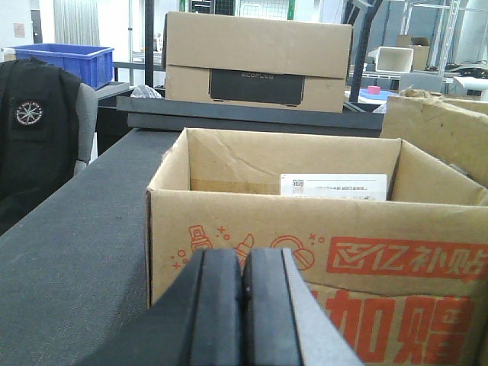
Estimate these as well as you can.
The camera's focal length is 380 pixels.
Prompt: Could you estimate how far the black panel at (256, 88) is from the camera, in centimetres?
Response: 97.3 cm

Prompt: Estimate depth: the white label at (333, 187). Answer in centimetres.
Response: 35.7 cm

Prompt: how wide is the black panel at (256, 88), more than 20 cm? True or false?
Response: False

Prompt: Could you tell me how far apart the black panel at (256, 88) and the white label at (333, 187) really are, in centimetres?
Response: 65.6 cm

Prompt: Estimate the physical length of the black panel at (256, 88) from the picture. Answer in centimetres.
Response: 24.1 cm

